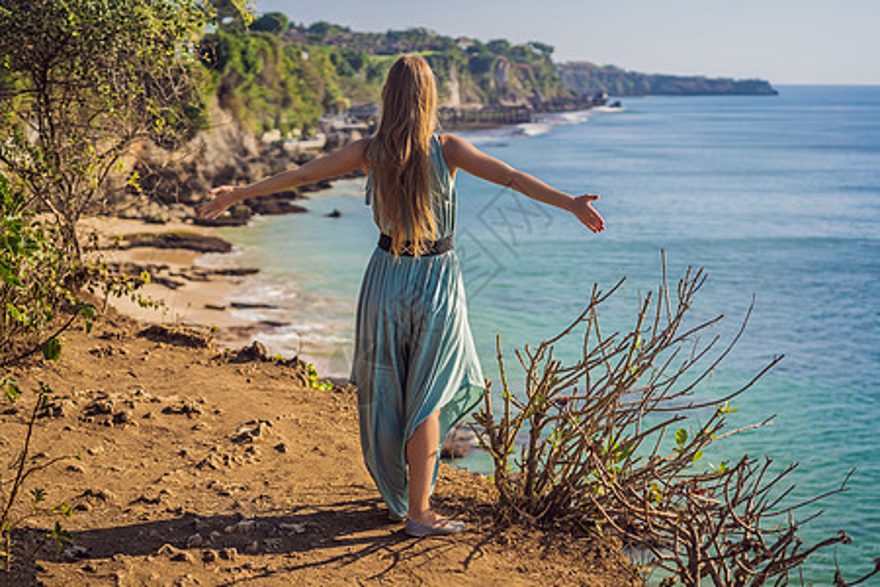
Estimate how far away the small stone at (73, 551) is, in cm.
299.6
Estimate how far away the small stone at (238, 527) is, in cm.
333.2
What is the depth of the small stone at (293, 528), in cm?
337.9
